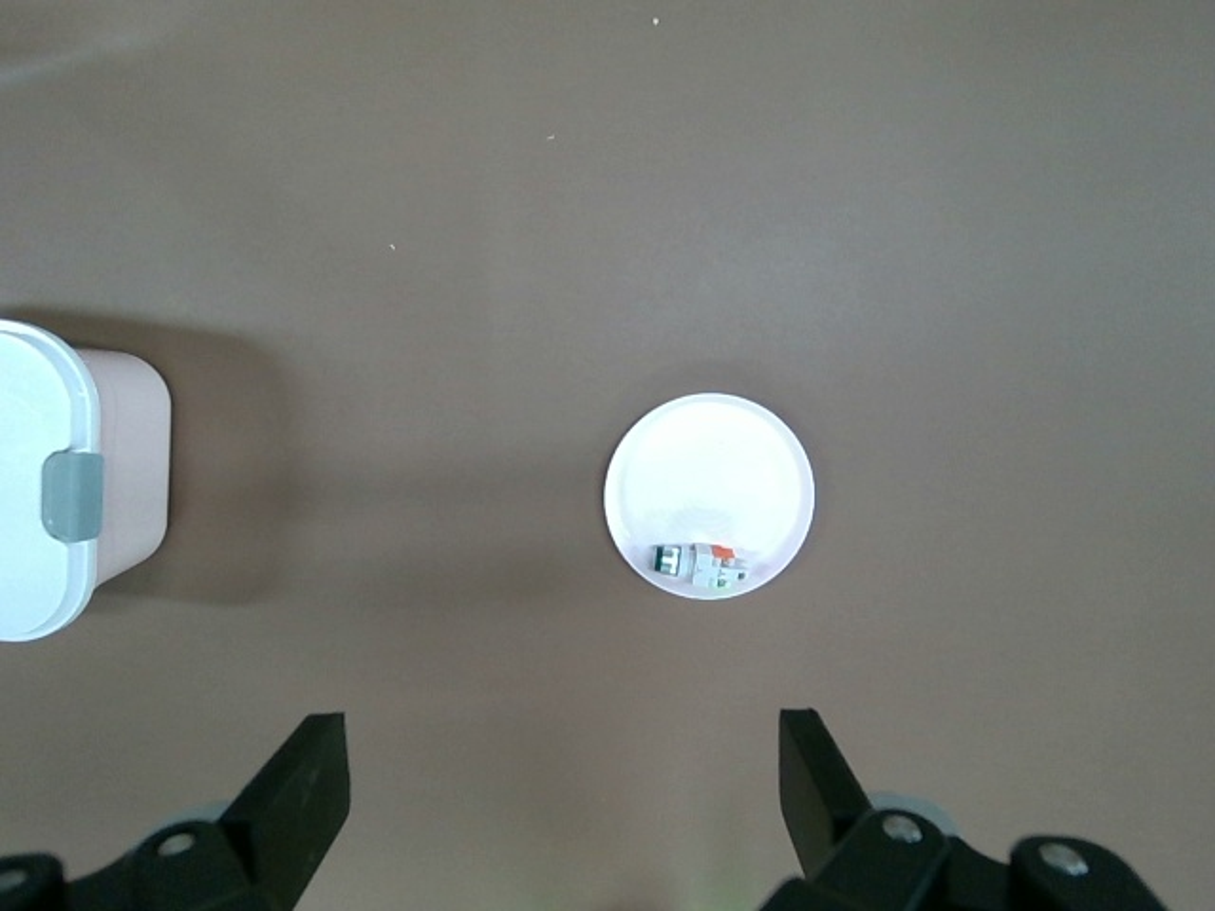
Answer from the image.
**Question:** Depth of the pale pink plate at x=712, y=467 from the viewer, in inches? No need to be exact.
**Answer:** 26 in

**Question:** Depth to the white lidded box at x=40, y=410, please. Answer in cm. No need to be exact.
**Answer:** 52 cm

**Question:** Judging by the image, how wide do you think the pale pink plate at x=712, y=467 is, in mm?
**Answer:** 187 mm

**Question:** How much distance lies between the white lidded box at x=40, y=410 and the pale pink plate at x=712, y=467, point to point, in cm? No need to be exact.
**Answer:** 52 cm

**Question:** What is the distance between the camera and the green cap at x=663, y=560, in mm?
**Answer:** 648 mm

